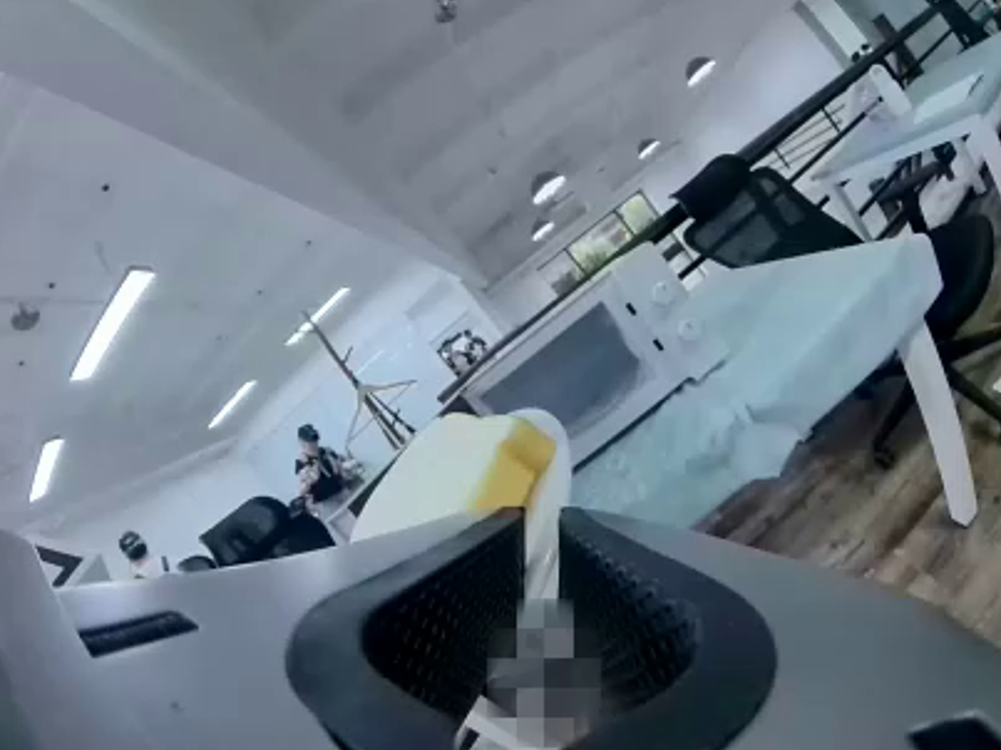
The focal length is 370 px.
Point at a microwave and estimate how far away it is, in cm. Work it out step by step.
Location: (619, 343)
Edges: (555, 314), (630, 422)
Size in the image = sqrt((630 - 555)**2 + (422 - 314)**2) = 131 px
Real size ~ 23.5 cm
Distance = focal length * real size / size in the image = 370 * 23.5 / 131 = 66.4 cm
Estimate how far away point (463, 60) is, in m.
3.116
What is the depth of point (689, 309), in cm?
60.2
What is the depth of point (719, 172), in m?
1.269
